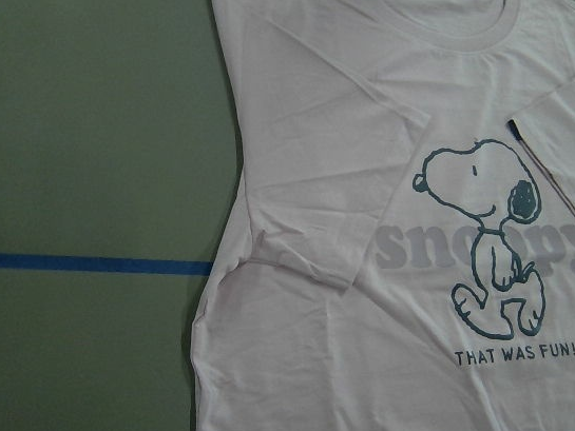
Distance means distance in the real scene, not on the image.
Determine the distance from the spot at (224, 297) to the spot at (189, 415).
The spot at (224, 297) and the spot at (189, 415) are 3.1 in apart.
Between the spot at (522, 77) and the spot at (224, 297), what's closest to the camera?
Comparing the spot at (522, 77) with the spot at (224, 297), the nearer to the camera is the spot at (224, 297).
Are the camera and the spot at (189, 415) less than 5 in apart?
No
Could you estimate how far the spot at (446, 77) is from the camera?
Measured from the camera, the spot at (446, 77) is 17.7 in away.
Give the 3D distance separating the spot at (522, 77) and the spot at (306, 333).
The actual distance between the spot at (522, 77) and the spot at (306, 333) is close to 12.8 in.
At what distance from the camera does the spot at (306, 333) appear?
The distance between the lens and the spot at (306, 333) is 13.8 in.
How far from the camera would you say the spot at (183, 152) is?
In camera coordinates, the spot at (183, 152) has a depth of 14.5 in.
